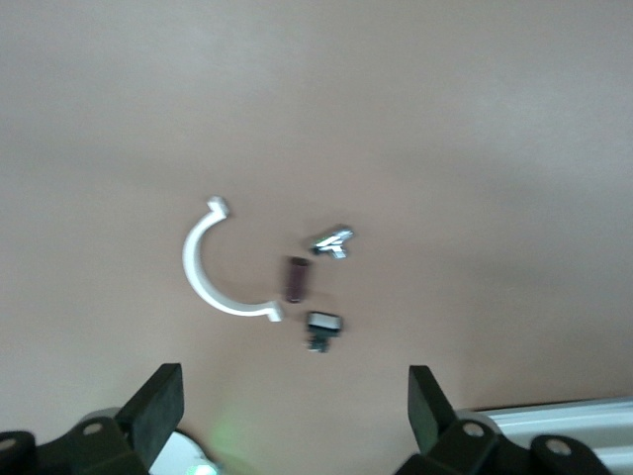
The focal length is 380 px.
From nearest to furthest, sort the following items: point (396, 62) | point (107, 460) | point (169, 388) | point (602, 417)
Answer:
point (107, 460) → point (169, 388) → point (396, 62) → point (602, 417)

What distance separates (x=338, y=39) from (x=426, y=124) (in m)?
0.15

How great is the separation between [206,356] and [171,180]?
289mm

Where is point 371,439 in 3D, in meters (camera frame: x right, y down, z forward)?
(0.090, 0.346, 0.665)

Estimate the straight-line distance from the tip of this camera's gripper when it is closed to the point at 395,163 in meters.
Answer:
0.39

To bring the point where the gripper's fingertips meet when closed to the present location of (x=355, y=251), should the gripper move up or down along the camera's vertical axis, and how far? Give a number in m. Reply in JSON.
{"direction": "up", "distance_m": 0.048}

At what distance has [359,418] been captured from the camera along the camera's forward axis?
0.65 metres

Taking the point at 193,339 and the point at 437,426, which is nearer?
the point at 437,426

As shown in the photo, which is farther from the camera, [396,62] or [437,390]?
[396,62]

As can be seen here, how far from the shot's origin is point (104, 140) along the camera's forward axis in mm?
510

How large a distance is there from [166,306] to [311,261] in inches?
9.44

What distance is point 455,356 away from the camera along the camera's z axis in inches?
23.51

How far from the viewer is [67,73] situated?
0.48 meters

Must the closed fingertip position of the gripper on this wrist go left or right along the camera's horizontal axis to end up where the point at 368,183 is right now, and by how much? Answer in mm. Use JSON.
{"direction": "right", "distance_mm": 75}

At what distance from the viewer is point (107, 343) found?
625 millimetres

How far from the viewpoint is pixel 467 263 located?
542 millimetres

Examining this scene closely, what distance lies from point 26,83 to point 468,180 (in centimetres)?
58.7

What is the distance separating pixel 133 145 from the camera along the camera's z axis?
1.676ft

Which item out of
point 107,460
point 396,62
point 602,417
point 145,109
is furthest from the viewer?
point 602,417

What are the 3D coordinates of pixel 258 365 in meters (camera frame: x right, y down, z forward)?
(-0.099, 0.201, 0.623)

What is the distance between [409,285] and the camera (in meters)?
0.56

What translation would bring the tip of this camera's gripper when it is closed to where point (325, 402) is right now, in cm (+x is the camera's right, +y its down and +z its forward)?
(2.1, 20.7, 47.8)

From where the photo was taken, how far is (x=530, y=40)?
44.0 cm

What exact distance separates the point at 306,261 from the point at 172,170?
0.728 feet

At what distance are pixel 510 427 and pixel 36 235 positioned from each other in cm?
79.0

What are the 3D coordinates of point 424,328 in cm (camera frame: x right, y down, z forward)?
(16.0, 13.1, 58.2)

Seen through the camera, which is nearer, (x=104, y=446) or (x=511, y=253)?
(x=104, y=446)
